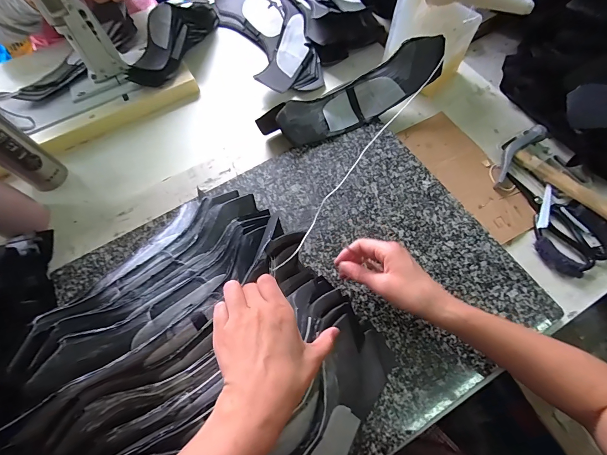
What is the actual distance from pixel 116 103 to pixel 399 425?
2.468ft

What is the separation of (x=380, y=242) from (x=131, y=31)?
797mm

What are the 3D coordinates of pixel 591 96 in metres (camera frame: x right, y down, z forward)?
(0.468, -0.214, 0.510)

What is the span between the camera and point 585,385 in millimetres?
320

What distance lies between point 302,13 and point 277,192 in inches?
17.41

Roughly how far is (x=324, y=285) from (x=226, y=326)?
173mm

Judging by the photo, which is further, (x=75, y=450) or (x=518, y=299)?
(x=518, y=299)

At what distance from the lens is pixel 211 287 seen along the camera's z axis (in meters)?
0.362

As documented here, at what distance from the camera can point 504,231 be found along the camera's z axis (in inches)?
19.21

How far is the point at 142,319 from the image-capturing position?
0.336m

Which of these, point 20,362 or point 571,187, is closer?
point 20,362

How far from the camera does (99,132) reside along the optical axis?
2.077ft

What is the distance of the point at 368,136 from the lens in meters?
0.564

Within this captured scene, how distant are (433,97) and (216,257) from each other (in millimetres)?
508

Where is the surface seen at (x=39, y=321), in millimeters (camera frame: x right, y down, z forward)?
(-294, 104, 349)

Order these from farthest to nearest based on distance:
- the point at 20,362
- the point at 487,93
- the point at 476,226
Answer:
the point at 487,93 > the point at 476,226 > the point at 20,362

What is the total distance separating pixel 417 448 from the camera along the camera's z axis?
17.91 inches

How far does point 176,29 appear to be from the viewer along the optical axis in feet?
2.138

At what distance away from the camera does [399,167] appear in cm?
53.4

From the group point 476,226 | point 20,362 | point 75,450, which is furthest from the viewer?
point 476,226

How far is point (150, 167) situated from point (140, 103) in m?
0.138

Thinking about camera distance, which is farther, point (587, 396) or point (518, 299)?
point (518, 299)

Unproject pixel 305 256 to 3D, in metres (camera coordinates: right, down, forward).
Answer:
(0.004, 0.043, 0.478)
